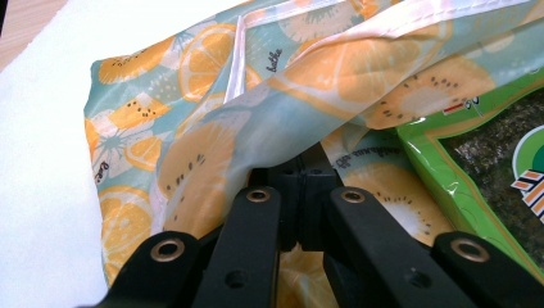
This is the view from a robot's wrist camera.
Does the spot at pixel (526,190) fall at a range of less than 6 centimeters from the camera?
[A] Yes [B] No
[B] No

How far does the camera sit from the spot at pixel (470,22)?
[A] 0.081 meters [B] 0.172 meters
[A] 0.081 meters

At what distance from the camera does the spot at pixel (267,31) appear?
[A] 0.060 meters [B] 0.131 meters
[B] 0.131 meters

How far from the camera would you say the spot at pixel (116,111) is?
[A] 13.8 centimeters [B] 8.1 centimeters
[A] 13.8 centimeters

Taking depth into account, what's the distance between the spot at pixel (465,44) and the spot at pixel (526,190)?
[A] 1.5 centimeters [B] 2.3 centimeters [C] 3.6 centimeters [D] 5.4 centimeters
[D] 5.4 centimeters

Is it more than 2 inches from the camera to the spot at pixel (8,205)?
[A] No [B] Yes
[B] Yes

